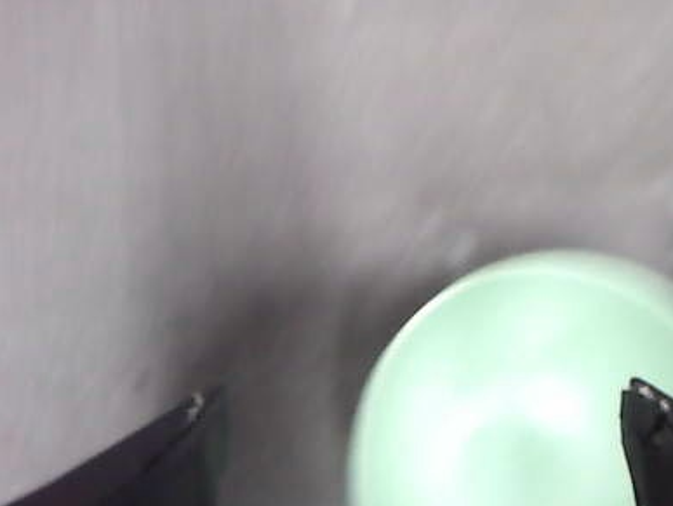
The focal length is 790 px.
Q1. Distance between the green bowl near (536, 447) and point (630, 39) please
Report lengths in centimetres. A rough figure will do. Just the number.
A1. 24

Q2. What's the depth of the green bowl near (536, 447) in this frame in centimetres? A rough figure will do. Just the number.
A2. 33

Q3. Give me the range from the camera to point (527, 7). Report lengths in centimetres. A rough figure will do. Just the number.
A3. 43

